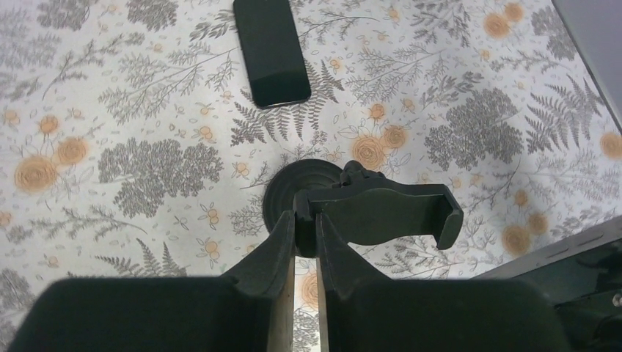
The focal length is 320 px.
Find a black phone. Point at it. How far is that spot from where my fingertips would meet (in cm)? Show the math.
Where the fingertips would meet: pixel (307, 219), depth ≈ 14.9 cm
Black phone: pixel (264, 17), depth ≈ 39.2 cm
Ahead = object depth - fingertip depth = 39.2 - 14.9 = 24.3 cm
Right of the fingertips ≈ -5.8 cm
Down from the fingertips ≈ -22.0 cm
Total distance = √(ahead² + right² + down²) = √(24.3² + (-5.8)² + (-22.0)²) = 33.3 cm
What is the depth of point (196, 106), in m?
0.37
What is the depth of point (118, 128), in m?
0.35
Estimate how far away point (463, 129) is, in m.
0.41
